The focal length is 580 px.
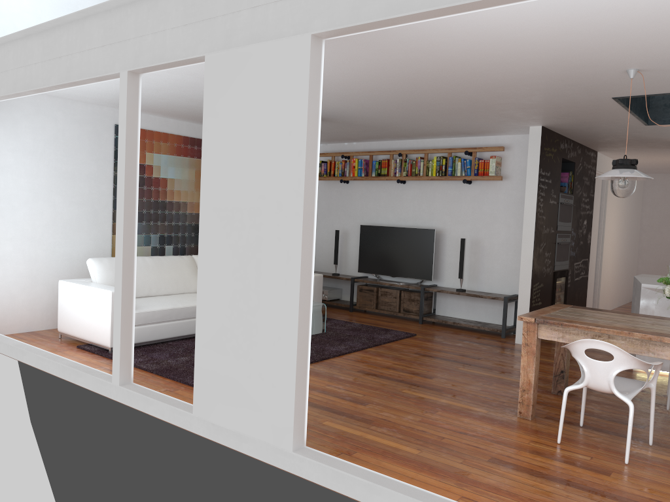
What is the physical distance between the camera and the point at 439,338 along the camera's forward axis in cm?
681

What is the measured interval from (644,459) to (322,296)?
5656 millimetres

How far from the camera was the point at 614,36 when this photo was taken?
3.41 metres

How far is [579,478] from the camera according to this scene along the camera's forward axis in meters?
3.19

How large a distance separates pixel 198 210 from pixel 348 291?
2.60m

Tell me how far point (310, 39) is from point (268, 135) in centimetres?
52

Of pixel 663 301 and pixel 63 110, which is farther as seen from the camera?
pixel 63 110

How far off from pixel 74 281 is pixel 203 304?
3077 mm

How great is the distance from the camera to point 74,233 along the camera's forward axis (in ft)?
21.2

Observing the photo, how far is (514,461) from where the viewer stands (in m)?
3.38

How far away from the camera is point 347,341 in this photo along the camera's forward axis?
6320mm

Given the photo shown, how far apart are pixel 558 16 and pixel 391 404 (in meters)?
2.80

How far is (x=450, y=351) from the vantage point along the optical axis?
6.15 meters

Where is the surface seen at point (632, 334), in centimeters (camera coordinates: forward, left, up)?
(367, -188, -53)

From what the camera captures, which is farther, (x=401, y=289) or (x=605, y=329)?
(x=401, y=289)

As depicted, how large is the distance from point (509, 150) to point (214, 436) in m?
5.40

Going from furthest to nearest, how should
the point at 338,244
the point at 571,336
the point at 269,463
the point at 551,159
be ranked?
the point at 338,244
the point at 551,159
the point at 571,336
the point at 269,463

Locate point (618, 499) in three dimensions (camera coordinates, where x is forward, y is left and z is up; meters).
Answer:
(2.97, -1.45, -1.27)

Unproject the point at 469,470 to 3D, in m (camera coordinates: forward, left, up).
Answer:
(3.23, -0.75, -1.22)

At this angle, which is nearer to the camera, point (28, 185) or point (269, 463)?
point (269, 463)

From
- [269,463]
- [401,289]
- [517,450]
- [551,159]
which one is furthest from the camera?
[401,289]

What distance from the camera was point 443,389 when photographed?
15.6ft

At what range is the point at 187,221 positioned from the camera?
7.65 meters
